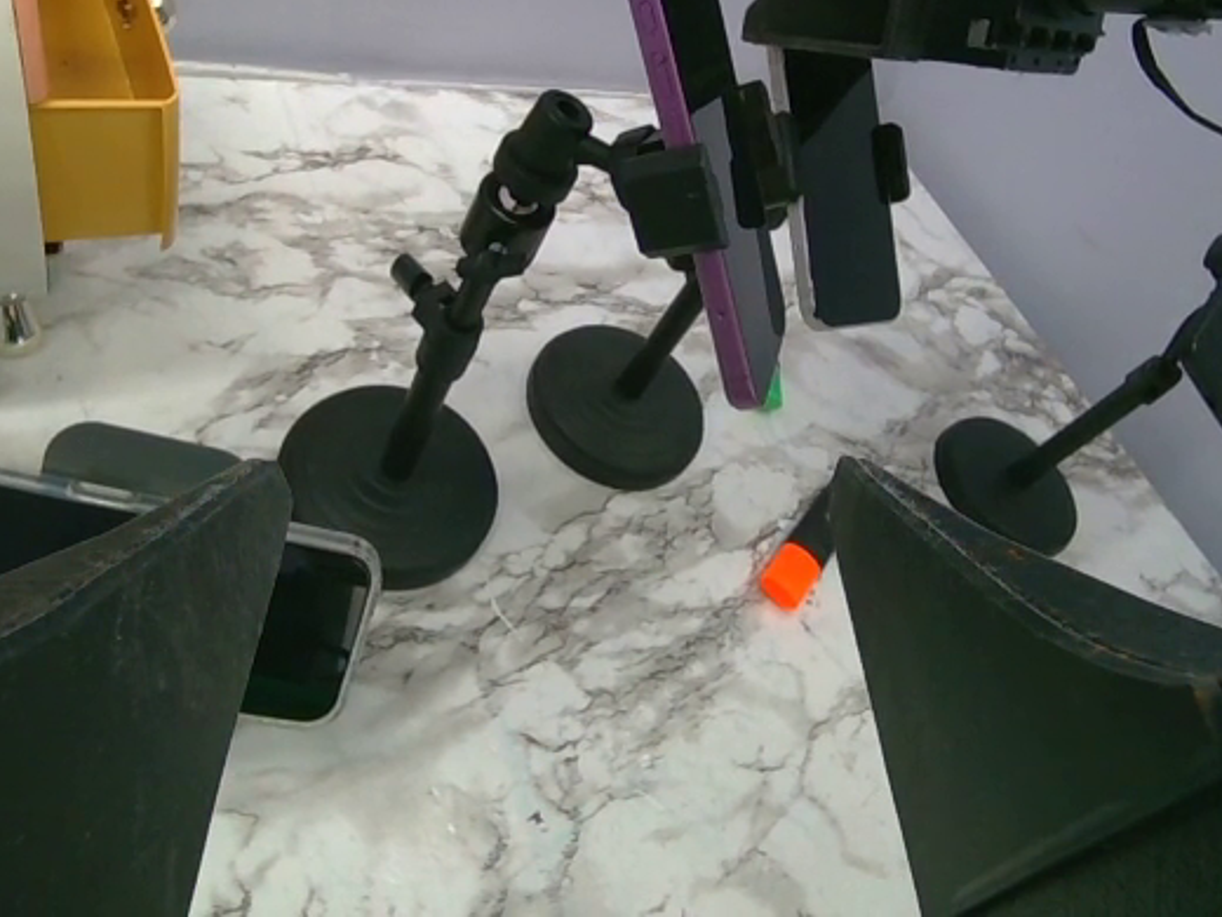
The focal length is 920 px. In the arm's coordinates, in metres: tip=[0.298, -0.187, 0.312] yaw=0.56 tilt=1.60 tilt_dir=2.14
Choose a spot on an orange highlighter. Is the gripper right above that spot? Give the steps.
Orange highlighter: at (793, 570)
Where the gripper would land: (293, 889)
Error right in the picture ≈ 0.239 m
Error up in the picture ≈ 0.178 m
Picture right, in the arm's axes = (cos(yaw), sin(yaw)) = (cos(0.56), sin(0.56)) = (0.847, 0.531)
Picture up, in the arm's axes = (-sin(yaw), cos(yaw)) = (-0.531, 0.847)
Move = error right × picture right + error up × picture up = 0.239 × (0.847, 0.531) + 0.178 × (-0.531, 0.847) = (0.108, 0.278) m
New position = tip + move = (0.298, -0.187) + (0.108, 0.278) = (0.406, 0.091) m
Distance to move = √(0.108² + 0.278²) = 0.298 m
Lined up (within 0.02 m)? 0.298 ≥ 0.02, so no
